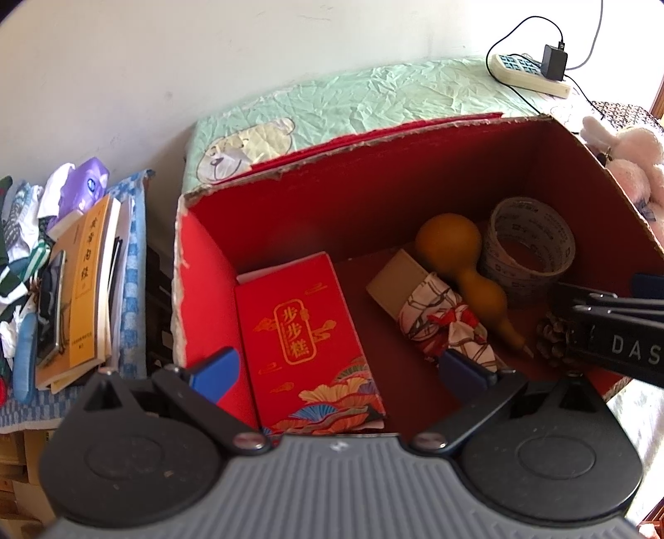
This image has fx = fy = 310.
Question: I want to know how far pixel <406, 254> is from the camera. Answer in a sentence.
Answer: From where the picture was taken, pixel <406, 254> is about 21.4 centimeters away.

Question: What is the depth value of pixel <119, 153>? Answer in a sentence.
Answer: By my estimate, pixel <119, 153> is 42.4 centimeters from the camera.

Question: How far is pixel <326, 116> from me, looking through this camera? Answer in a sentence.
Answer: Pixel <326, 116> appears at a camera distance of 38.5 centimeters.

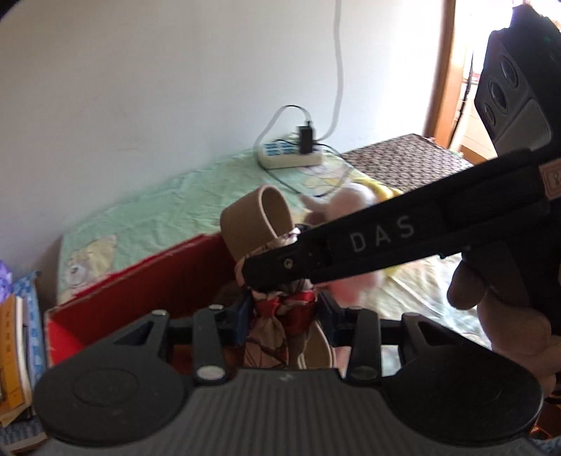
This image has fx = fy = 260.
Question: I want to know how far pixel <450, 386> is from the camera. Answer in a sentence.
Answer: From where the picture was taken, pixel <450, 386> is about 4.9 centimeters away.

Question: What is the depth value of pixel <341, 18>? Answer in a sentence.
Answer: By my estimate, pixel <341, 18> is 54.8 centimeters from the camera.

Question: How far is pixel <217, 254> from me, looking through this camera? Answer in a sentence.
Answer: Pixel <217, 254> appears at a camera distance of 29.6 centimeters.

